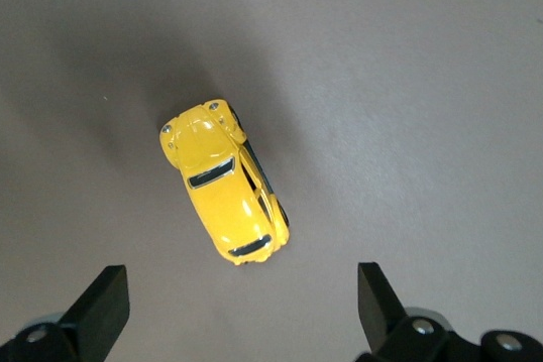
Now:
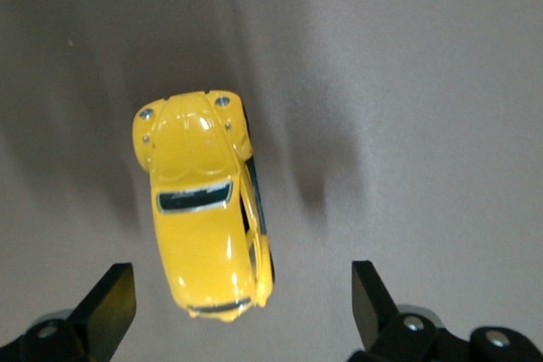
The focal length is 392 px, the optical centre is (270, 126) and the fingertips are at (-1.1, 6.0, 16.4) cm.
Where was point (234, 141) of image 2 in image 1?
[229, 130]
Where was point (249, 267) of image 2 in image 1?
[262, 211]
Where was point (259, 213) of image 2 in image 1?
[264, 180]
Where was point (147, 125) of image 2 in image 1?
[169, 136]
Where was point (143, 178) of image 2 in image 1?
[176, 175]
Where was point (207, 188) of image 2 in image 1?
[218, 165]
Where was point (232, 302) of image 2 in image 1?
[258, 239]
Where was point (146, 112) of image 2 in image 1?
[166, 128]
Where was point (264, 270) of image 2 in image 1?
[277, 216]
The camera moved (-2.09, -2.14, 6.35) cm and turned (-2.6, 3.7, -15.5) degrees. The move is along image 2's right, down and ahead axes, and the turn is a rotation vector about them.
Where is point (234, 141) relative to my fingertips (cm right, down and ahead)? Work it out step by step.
Same point in image 1: (229, 130)
Lens distortion: small
Without the rotation = (229, 130) rotated by (2.6, -3.7, 15.5) degrees = (206, 98)
Disparity in y = 98 − 141 = -43 px
Pixels from centre = 98 − 126 = -28 px
Depth = (focal length × move down − pixels from centre × move ahead) ÷ disparity = (392 × (-2.14) − (-28) × 6.35) ÷ (-43) = (-838.88 − (-177.8)) ÷ (-43) = -661.08 ÷ (-43) = 15.4 cm
Right of the camera = (x − centre x) × depth ÷ focal length = (234 − 270) × 15.4 ÷ 392 = -1.4 cm
Down from the camera = (y − centre y) × depth ÷ focal length = (141 − 126) × 15.4 ÷ 392 = 0.6 cm
From the fingertips = (right, down, depth) − fingertips = (-1.4, 0.6, 15.4) − (-1.1, 6.0, 16.4) = (-0.3, -5.4, -1.0) cm
Would closing now pinch that exact spot? no
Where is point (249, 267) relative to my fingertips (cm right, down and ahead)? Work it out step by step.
Same point in image 1: (262, 211)
Lens distortion: small
Without the rotation = (262, 211) rotated by (2.6, -3.7, 15.5) degrees = (217, 185)
Disparity in y = 185 − 267 = -82 px
Pixels from centre = 185 − 126 = 59 px
Depth = (focal length × move down − pixels from centre × move ahead) ÷ disparity = (392 × (-2.14) − 59 × 6.35) ÷ (-82) = (-838.88 − 374.65) ÷ (-82) = -1213.53 ÷ (-82) = 14.8 cm
Right of the camera = (x − centre x) × depth ÷ focal length = (249 − 270) × 14.8 ÷ 392 = -0.8 cm
Down from the camera = (y − centre y) × depth ÷ focal length = (267 − 126) × 14.8 ÷ 392 = 5.3 cm
From the fingertips = (right, down, depth) − fingertips = (-0.8, 5.3, 14.8) − (-1.1, 6.0, 16.4) = (0.3, -0.7, -1.6) cm
Would closing now pinch that exact spot? yes
